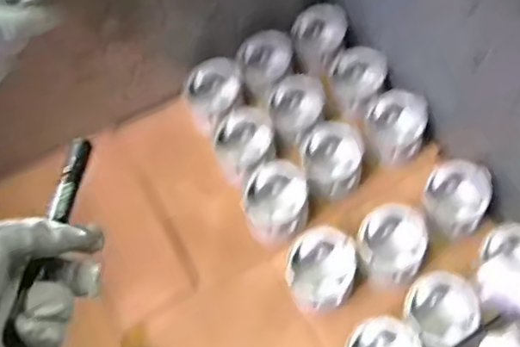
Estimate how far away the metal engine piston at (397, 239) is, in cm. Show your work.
Endpoints: (392, 203), (392, 286)
Physical size ≈ 13.0 cm
Size in pixels = 286 - 203 = 83 px
Focal length ≈ 580 px
Depth = focal length * physical size / size in pixels = 580 * 13.0 / 83 = 90.8 cm
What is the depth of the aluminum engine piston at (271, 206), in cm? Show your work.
Endpoints: (275, 159), (275, 243)
Physical size ≈ 14.2 cm
Size in pixels = 243 - 159 = 84 px
Depth = focal length * physical size / size in pixels = 580 * 14.2 / 84 = 98.0 cm
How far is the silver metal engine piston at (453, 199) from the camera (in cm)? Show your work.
Endpoints: (457, 158), (457, 238)
Physical size ≈ 12.9 cm
Size in pixels = 238 - 158 = 80 px
Depth = focal length * physical size / size in pixels = 580 * 12.9 / 80 = 93.5 cm
